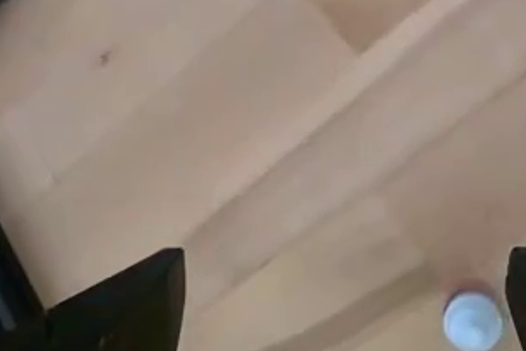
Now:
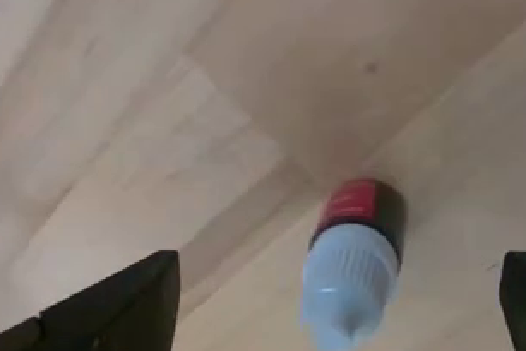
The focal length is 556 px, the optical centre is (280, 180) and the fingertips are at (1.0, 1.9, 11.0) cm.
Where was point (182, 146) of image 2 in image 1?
[354, 244]
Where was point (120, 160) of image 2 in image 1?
[309, 247]
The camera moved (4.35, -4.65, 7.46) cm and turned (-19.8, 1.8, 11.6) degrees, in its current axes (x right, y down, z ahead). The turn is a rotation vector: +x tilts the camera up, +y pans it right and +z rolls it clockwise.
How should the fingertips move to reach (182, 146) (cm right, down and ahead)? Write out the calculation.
In image 1: (354, 244)
Lens distortion: small
With the camera's turn undone = (354, 244) rotated by (19.8, -1.8, -11.6) degrees = (330, 36)
Shift in x = 330 − 182 = 148 px
Pixels from centre = 330 − 280 = 50 px
Depth = (focal length × move right − pixels from centre × move ahead) ÷ shift = (556 × 4.35 − 50 × 7.46) ÷ 148 = (2418.6 − 373) ÷ 148 = 2045.6 ÷ 148 = 13.8 cm
Right of the camera = (x − centre x) × depth ÷ focal length = (182 − 280) × 13.8 ÷ 556 = -2.4 cm
Down from the camera = (y − centre y) × depth ÷ focal length = (146 − 180) × 13.8 ÷ 556 = -0.8 cm
Offset = (right, down, depth) − fingertips = (-2.4, -0.8, 13.8) − (1.0, 1.9, 11.0) = (-3.4, -2.7, 2.8) cm
Between the fingers? no
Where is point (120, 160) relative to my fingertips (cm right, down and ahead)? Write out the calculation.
In image 1: (309, 247)
Lens distortion: small
With the camera's turn undone = (309, 247) rotated by (19.8, -1.8, -11.6) degrees = (285, 48)
Shift in x = 285 − 120 = 165 px
Pixels from centre = 285 − 280 = 5 px
Depth = (focal length × move right − pixels from centre × move ahead) ÷ shift = (556 × 4.35 − 5 × 7.46) ÷ 165 = (2418.6 − 37.3) ÷ 165 = 2381.3 ÷ 165 = 14.4 cm
Right of the camera = (x − centre x) × depth ÷ focal length = (120 − 280) × 14.4 ÷ 556 = -4.1 cm
Down from the camera = (y − centre y) × depth ÷ focal length = (160 − 180) × 14.4 ÷ 556 = -0.5 cm
Offset = (right, down, depth) − fingertips = (-4.1, -0.5, 14.4) − (1.0, 1.9, 11.0) = (-5.1, -2.4, 3.4) cm
Between the fingers? no
